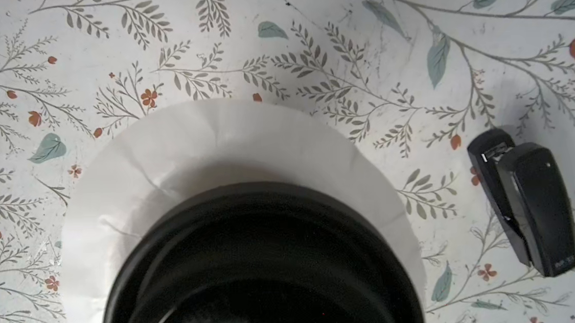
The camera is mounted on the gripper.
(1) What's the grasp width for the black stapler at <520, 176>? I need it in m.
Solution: ~0.053 metres
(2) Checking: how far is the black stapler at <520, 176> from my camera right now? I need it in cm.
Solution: ~22.3 centimetres
